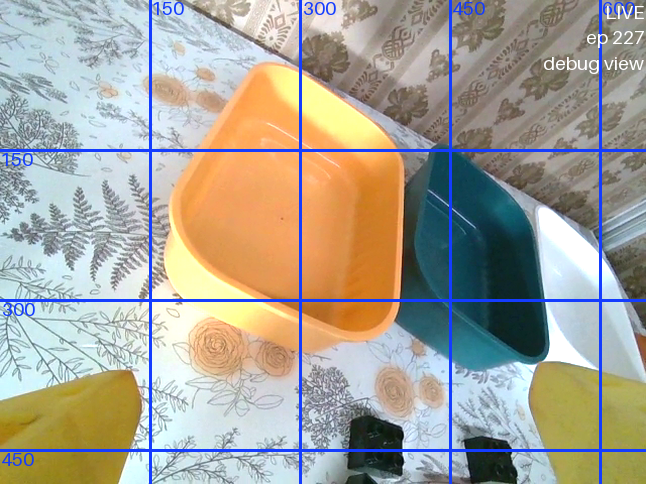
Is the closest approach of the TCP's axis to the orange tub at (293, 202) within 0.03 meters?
No
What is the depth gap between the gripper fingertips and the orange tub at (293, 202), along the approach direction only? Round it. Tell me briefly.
About 0.27 meters.
